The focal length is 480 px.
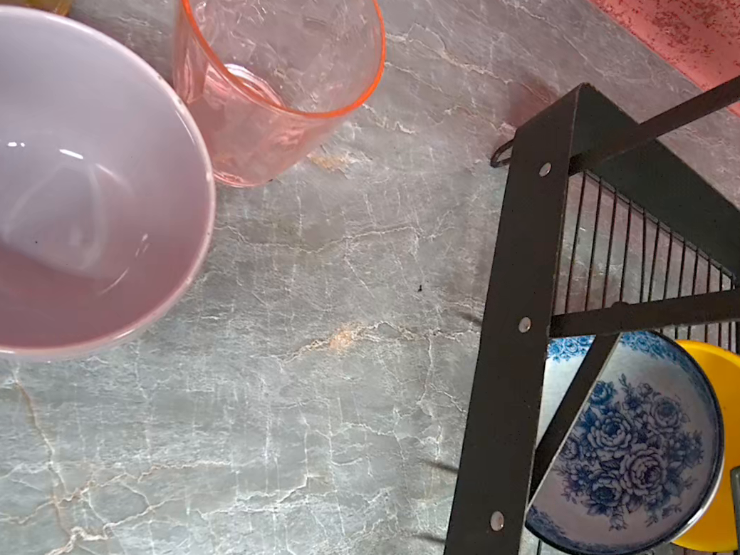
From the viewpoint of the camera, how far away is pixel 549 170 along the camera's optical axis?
0.977 feet

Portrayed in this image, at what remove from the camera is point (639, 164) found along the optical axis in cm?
36.7

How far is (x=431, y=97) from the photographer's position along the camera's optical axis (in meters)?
0.348

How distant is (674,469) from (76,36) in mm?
326

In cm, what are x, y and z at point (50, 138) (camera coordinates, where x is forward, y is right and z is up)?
(21.8, -14.6, 5.8)

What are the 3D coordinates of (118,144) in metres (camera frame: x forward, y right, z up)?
(0.215, -0.112, 0.055)

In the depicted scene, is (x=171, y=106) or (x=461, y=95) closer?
(x=171, y=106)

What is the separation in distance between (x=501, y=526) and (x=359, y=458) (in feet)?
0.266

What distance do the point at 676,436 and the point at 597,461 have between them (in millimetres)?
41

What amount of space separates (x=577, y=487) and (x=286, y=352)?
0.176 m

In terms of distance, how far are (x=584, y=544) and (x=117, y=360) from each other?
0.243 metres

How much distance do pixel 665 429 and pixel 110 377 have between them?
0.284 m

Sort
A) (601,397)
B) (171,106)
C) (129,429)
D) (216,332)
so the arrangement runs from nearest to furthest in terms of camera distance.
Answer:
(171,106) < (129,429) < (216,332) < (601,397)

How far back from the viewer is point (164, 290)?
0.174 m

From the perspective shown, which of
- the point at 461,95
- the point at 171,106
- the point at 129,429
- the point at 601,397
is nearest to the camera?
the point at 171,106

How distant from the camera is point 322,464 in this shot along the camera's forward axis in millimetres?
249

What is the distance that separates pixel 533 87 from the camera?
0.406 metres

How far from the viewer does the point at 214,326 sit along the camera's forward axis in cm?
23.8

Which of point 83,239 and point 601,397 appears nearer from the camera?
point 83,239

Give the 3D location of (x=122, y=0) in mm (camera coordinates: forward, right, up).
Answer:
(256, -128, 132)

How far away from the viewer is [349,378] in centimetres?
26.8

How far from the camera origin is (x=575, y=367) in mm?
268

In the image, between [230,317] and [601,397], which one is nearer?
[230,317]
